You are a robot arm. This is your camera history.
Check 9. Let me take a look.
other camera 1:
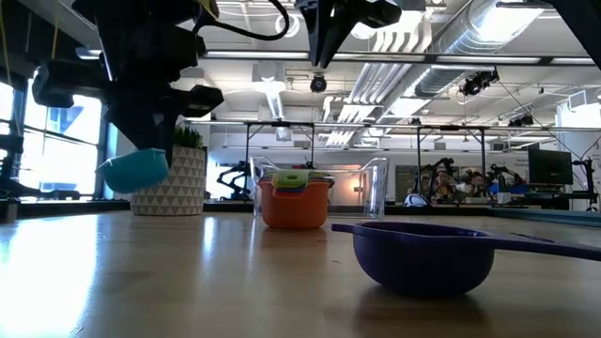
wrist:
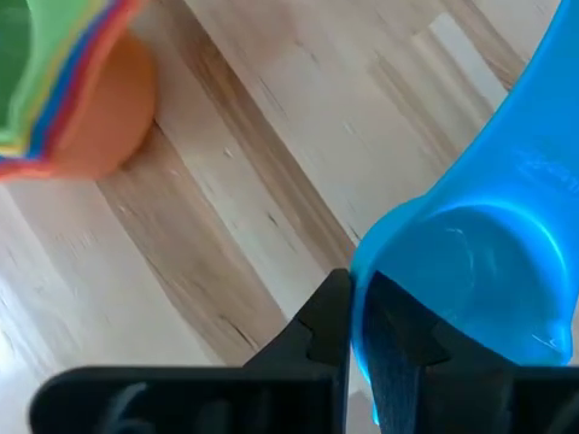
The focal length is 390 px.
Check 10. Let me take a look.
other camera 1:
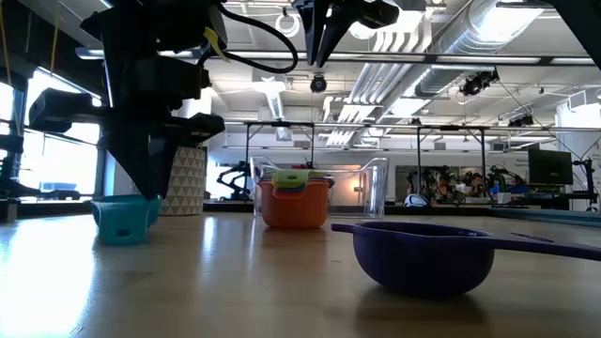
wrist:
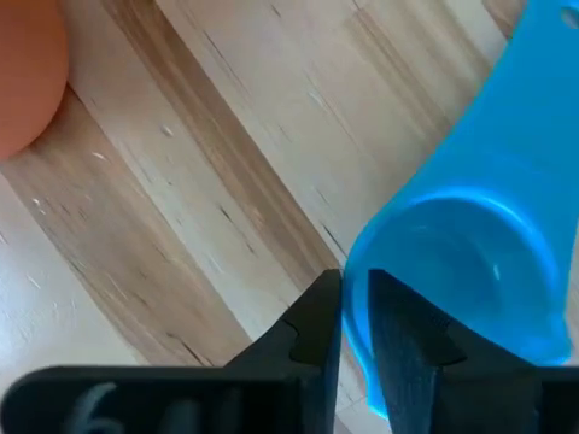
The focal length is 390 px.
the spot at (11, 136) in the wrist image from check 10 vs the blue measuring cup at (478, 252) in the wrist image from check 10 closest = blue measuring cup at (478, 252) in the wrist image from check 10
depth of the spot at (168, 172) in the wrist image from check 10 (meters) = 0.148
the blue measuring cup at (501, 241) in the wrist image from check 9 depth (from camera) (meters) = 0.127
